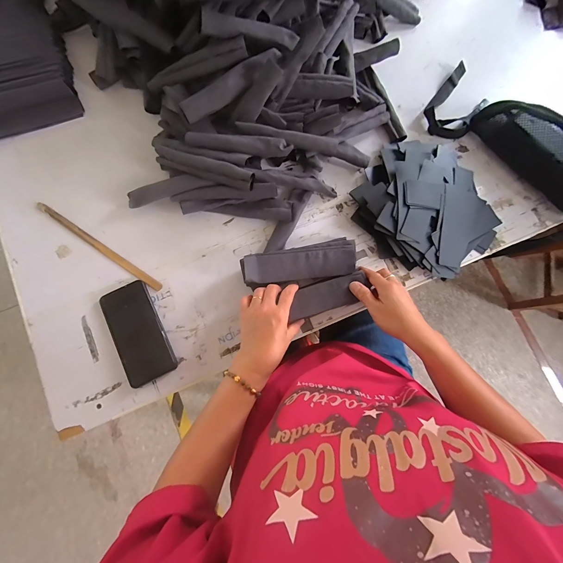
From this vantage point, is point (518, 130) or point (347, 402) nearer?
point (347, 402)

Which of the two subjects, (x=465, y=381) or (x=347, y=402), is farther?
(x=465, y=381)

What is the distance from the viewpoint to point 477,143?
0.566 m

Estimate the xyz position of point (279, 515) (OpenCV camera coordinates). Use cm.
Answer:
(-0.2, 16.8, 19.9)

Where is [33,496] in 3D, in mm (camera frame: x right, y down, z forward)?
(-1007, 872, 1118)

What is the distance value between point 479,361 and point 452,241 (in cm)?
104.6

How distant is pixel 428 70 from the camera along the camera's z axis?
0.597 metres

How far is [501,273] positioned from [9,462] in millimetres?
2314

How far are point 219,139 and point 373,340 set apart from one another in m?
0.470

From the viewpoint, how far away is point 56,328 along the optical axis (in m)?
0.462

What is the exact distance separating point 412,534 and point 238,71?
1.956ft

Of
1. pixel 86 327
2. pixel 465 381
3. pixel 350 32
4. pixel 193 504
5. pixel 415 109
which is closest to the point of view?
pixel 193 504

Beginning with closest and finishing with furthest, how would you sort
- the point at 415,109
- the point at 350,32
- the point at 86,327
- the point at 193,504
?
1. the point at 193,504
2. the point at 86,327
3. the point at 350,32
4. the point at 415,109

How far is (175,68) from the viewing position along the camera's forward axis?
1.547 feet

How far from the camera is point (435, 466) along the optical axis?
0.219m

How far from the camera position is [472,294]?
4.346 feet

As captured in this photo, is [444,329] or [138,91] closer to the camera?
[138,91]

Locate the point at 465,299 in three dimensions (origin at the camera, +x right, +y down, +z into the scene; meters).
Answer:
(0.875, 0.087, 1.315)

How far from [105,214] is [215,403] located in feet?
1.280

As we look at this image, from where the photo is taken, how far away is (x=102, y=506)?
1.107 m

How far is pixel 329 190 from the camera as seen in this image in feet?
1.697

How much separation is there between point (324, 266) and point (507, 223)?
396mm

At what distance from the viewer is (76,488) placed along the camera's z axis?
1.115 m
